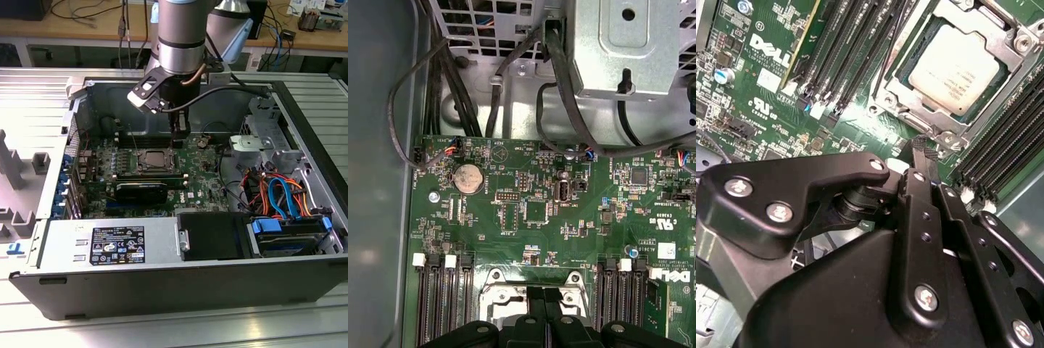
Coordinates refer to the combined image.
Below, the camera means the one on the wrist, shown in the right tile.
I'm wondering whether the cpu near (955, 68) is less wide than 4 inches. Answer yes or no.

yes

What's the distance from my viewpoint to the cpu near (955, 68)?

6.6 inches

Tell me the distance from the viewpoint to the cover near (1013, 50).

6.4 inches

